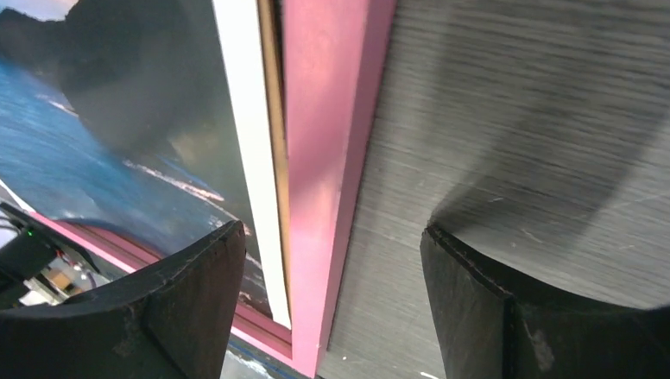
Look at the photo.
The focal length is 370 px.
Of the point at x=142, y=294 and the point at x=377, y=345, the more remote from the camera is the point at x=377, y=345.
The point at x=142, y=294 and the point at x=192, y=80 are 10.2 cm apart.
Of the point at x=192, y=80 and the point at x=293, y=43, nearest the camera position is the point at x=293, y=43.
Weighing the point at x=475, y=181 against the point at x=494, y=99 for camera distance, the nearer is the point at x=494, y=99.
The camera is separated from the point at x=390, y=40 by 10.2 cm.
The estimated distance from the point at x=293, y=43 to the point at x=377, y=345 is 21.7 cm.
distance from the point at x=390, y=40 to the point at x=475, y=181 is roughly 5.3 cm
